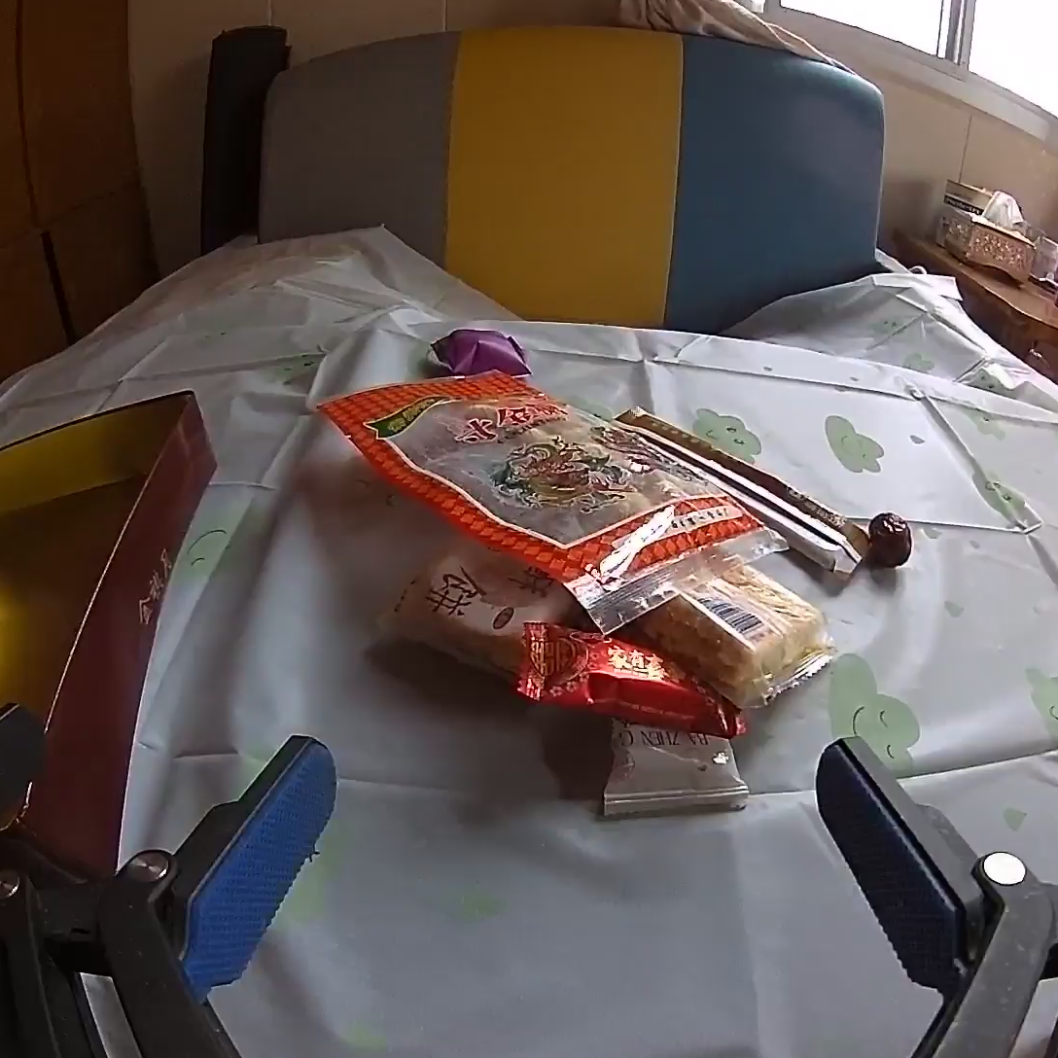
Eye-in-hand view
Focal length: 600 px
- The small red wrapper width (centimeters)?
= 2.7
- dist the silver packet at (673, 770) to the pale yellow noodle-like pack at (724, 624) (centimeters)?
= 5.4
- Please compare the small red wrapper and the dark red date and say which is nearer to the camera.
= small red wrapper
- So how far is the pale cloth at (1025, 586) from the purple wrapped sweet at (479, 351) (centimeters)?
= 38.9
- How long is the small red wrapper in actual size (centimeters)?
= 7.5
